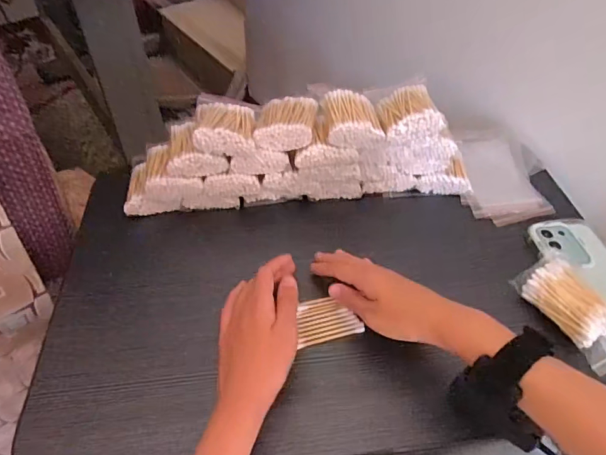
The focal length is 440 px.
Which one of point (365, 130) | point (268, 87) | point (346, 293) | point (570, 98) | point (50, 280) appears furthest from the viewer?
point (268, 87)

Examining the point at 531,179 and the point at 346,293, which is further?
the point at 531,179

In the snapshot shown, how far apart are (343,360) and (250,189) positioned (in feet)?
0.709

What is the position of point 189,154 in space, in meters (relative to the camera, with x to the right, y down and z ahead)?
(-0.121, -0.078, 0.472)

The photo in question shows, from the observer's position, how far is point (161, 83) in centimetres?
175.2

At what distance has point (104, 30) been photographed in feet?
3.118

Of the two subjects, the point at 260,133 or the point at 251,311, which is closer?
the point at 251,311

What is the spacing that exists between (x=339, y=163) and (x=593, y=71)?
371 mm

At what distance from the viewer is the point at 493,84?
706mm

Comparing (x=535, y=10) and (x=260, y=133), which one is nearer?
(x=260, y=133)

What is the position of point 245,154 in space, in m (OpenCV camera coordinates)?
(-0.061, -0.078, 0.473)

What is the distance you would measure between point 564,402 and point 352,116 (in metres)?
0.317

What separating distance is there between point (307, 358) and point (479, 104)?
1.798 ft

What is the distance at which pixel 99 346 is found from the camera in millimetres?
456

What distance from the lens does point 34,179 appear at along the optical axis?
0.470 metres

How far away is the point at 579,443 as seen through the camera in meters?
0.276

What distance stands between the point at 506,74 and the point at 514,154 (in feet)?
0.545

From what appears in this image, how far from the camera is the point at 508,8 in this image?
664 mm

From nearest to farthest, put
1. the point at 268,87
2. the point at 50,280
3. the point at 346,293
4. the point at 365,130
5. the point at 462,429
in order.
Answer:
the point at 462,429 < the point at 346,293 < the point at 365,130 < the point at 50,280 < the point at 268,87

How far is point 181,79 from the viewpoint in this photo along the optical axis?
1.765 metres

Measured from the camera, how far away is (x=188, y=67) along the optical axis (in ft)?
5.684

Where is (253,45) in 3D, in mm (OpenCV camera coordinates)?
(-132, -486, 1177)

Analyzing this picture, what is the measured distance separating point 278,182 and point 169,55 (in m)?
1.435
